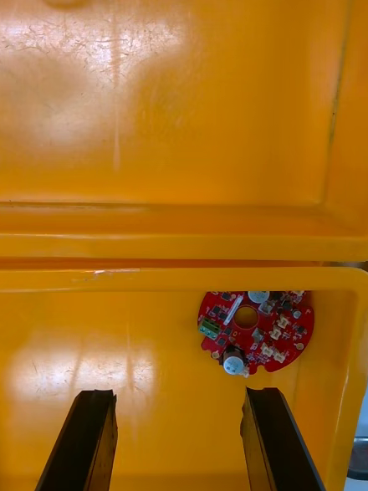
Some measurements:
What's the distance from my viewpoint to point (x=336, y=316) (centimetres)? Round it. 23 centimetres.
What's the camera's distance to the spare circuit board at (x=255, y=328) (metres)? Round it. 0.26 metres.
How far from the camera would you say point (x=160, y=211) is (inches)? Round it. 9 inches.
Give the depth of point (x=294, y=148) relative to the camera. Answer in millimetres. 234 millimetres.
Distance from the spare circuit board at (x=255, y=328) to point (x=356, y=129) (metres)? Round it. 0.16 metres.
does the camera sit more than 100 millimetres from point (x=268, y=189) Yep.
